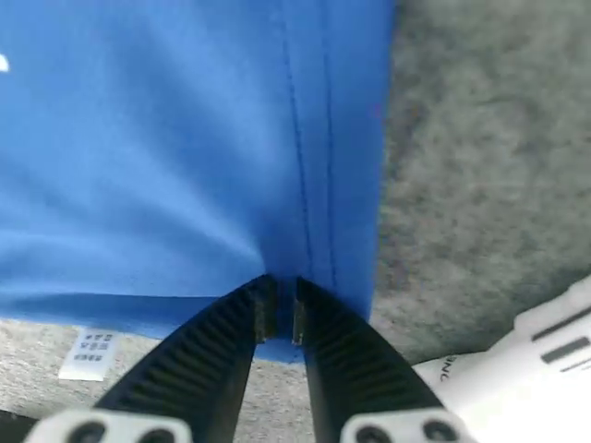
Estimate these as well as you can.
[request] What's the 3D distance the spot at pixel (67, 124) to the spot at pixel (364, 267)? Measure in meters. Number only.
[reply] 0.082
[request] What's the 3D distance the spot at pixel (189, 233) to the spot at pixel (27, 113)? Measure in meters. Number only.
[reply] 0.048
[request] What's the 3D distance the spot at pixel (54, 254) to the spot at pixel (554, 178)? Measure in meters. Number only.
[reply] 0.146
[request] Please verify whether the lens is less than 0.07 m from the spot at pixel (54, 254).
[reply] No.
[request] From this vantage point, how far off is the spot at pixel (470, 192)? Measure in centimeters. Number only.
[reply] 9.8
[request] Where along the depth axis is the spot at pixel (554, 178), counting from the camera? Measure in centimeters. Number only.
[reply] 9.2
